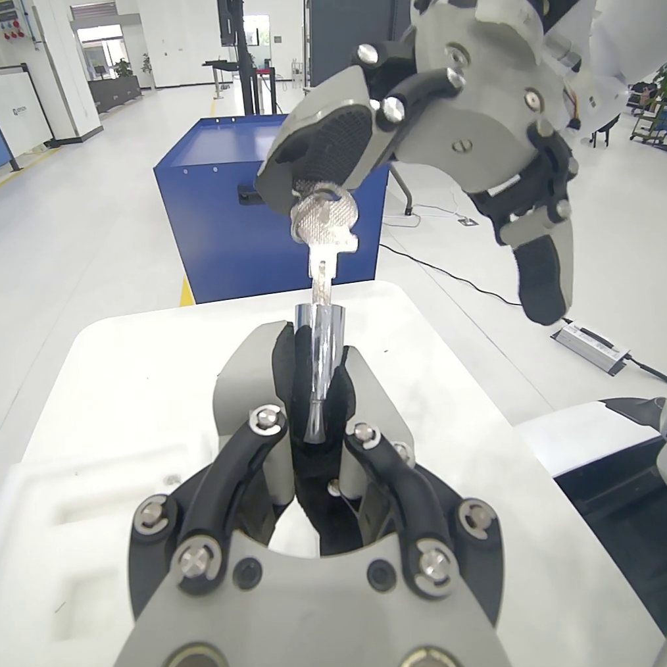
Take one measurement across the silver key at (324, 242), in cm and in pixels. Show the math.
Real size ≈ 4.8 cm
Opposite edges: (324, 183), (324, 304)
Size in the image = 304 - 183 = 121 px
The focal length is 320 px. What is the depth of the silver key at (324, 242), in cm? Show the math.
Depth = focal length × real size / size in the image = 320 × 4.8 / 121 = 12.7 cm
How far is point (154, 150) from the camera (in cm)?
403.3
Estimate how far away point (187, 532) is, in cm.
6.3
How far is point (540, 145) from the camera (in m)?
0.120
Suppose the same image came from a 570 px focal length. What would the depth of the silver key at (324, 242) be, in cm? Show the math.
Depth = focal length × real size / size in the image = 570 × 4.8 / 121 = 22.6 cm
